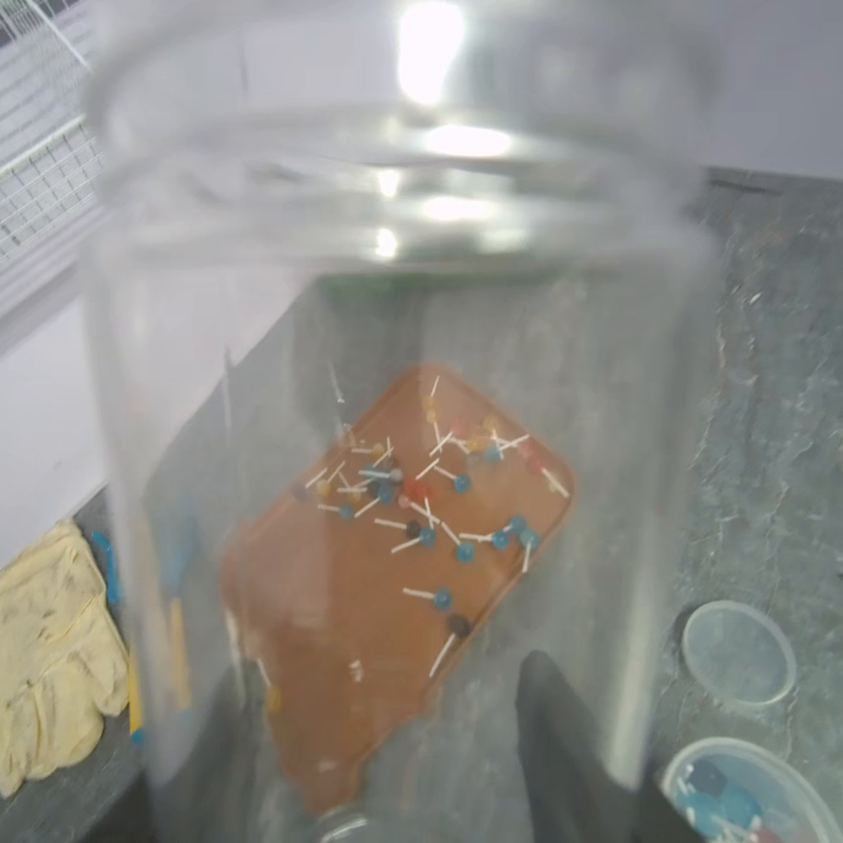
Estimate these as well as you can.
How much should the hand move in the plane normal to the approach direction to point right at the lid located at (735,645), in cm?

22.1 cm right / 16.2 cm down

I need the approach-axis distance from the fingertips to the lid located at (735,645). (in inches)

about 5.4 in

